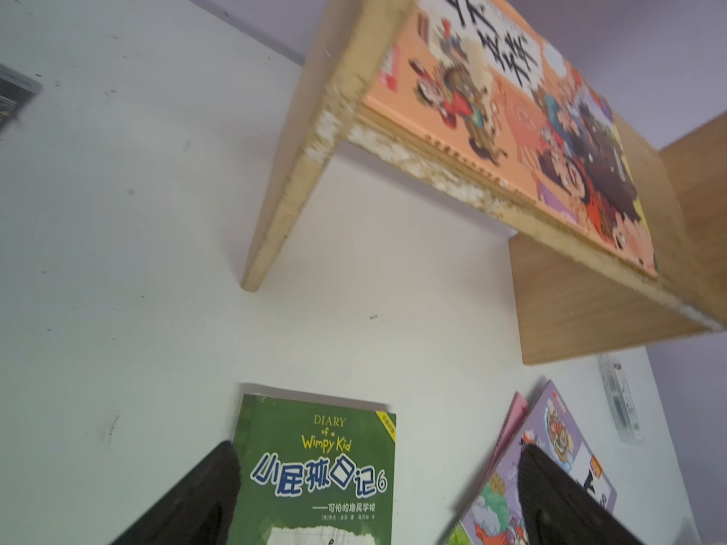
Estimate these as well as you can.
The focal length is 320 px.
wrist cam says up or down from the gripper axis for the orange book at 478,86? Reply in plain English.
To point right at the orange book at 478,86, the image-frame shift for the gripper is up.

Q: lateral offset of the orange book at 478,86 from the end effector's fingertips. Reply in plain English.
Seen from the wrist camera, the orange book at 478,86 is offset from the fingertips by 58 mm to the right.

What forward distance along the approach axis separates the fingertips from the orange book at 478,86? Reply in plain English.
The forward distance from the fingertips along the gripper's axis to the orange book at 478,86 is 149 mm.

